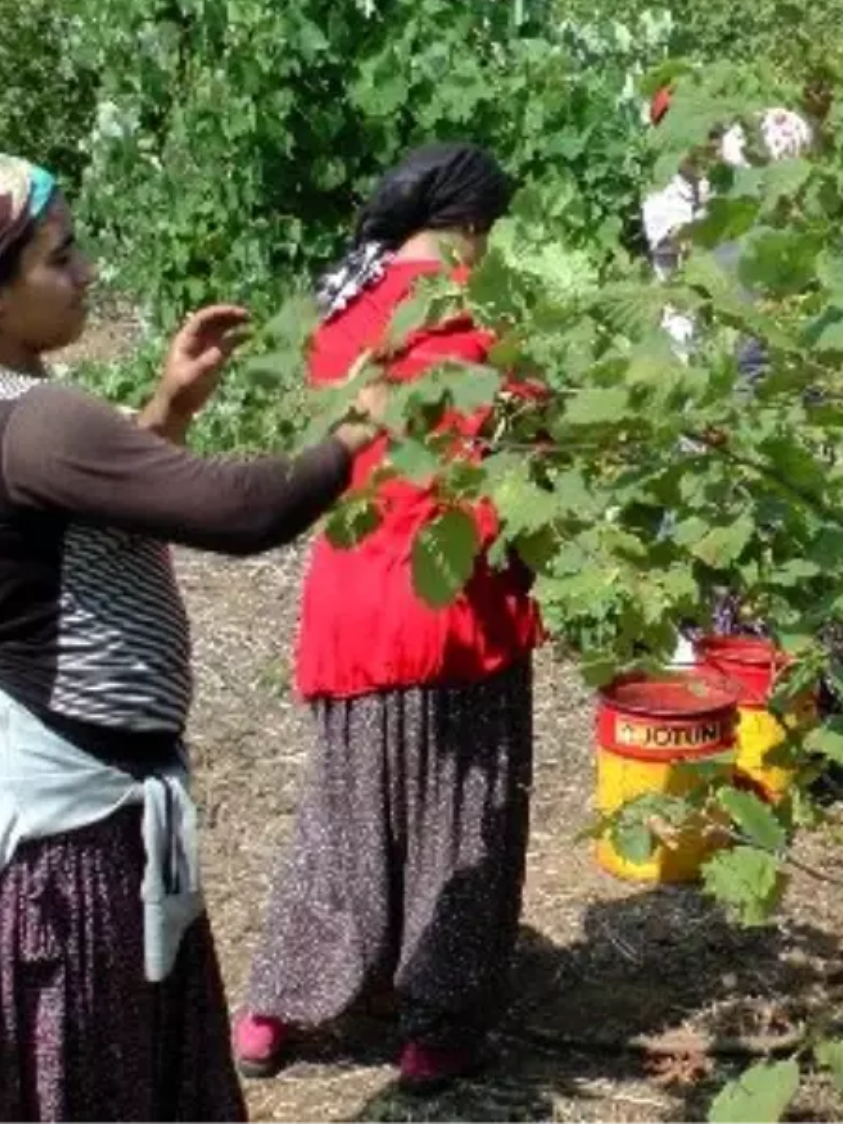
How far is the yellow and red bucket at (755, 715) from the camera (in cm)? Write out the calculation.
Endpoints: (714, 634), (775, 803)
True size: about 32.6 cm
Size in the image = sqrt((775 - 714)^2 + (803 - 634)^2) = 180 px
Focal length: about 2560 px
Distance from the camera = focal length * true size / size in the image = 2560 * 32.6 / 180 = 463.6 cm
